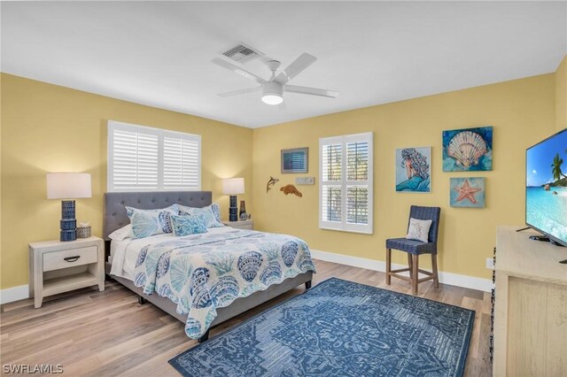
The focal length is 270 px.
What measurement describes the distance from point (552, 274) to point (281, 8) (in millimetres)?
2191

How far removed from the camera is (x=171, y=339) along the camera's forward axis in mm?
2373

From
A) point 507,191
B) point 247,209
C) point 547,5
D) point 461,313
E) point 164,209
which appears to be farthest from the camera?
point 247,209

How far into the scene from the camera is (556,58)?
2.71 metres

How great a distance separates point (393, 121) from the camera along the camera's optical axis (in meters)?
4.12

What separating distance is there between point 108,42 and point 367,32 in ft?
7.44

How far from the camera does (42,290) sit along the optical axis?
9.76ft

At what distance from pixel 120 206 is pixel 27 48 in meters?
2.09

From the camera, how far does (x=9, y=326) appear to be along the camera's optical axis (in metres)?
2.56

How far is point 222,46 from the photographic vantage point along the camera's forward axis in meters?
2.46

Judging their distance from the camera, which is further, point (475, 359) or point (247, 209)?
point (247, 209)

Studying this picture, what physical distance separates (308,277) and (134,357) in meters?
2.07

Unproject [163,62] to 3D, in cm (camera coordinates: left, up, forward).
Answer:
(124, 131, 280)

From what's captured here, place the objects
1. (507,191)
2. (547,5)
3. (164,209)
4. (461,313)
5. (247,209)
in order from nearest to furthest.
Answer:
1. (547,5)
2. (461,313)
3. (507,191)
4. (164,209)
5. (247,209)

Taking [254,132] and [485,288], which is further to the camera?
[254,132]

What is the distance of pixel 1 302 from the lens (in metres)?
3.03

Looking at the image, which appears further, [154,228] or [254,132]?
[254,132]

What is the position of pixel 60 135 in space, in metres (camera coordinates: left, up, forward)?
(2.86, 0.68, 3.46)

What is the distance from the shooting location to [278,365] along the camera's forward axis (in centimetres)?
202

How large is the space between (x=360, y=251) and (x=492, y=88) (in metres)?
2.88

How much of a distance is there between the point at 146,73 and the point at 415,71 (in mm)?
3018

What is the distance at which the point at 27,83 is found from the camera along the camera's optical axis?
10.5ft

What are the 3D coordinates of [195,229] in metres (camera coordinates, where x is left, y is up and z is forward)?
(1.21, -0.57, 3.71)
